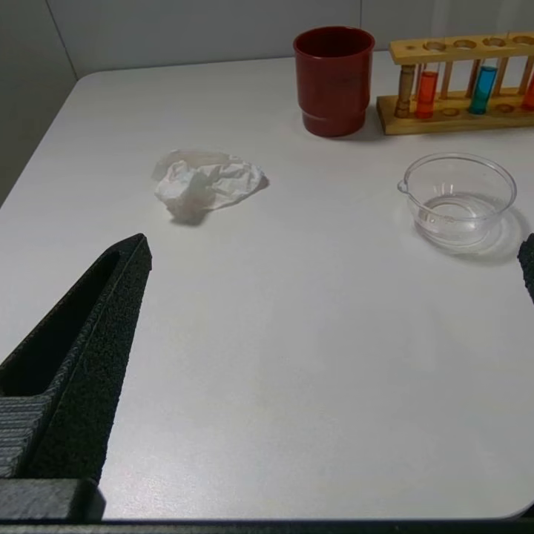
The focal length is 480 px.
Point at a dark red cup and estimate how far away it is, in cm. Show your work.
Pixel: (327, 104)
Edge pixels: (297, 81), (369, 81)
Span in pixels = 369 - 297 = 72 px
Actual span ~ 7.4 cm
Distance from the camera = focal length * actual span / span in pixels = 480 * 7.4 / 72 = 49.3 cm
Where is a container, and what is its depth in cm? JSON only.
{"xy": [459, 188], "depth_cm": 44.3}
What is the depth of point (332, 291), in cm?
36.6
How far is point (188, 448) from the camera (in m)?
0.29
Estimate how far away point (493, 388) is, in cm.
30.2
